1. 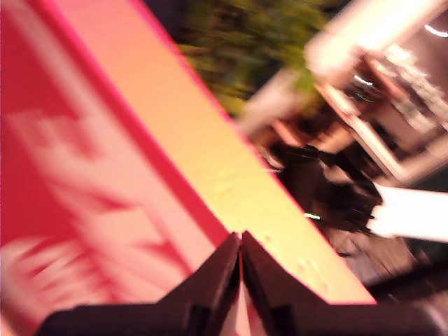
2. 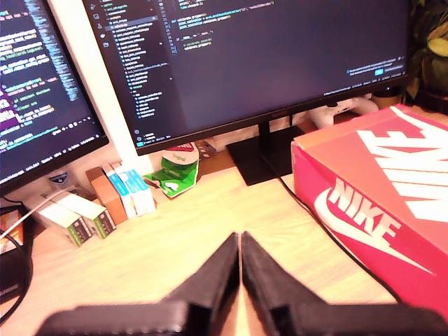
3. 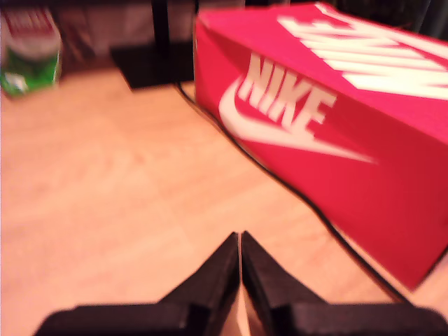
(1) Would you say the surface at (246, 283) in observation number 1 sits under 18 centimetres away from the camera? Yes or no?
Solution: yes
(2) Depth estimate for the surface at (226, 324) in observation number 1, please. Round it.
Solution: approximately 10 centimetres
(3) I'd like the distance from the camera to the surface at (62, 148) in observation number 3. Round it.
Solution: approximately 35 centimetres
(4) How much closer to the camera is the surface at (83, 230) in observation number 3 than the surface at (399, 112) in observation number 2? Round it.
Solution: 28 centimetres
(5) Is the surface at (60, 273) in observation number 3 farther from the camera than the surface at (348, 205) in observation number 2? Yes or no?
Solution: no
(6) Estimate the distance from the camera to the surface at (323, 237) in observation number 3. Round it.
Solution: approximately 27 centimetres
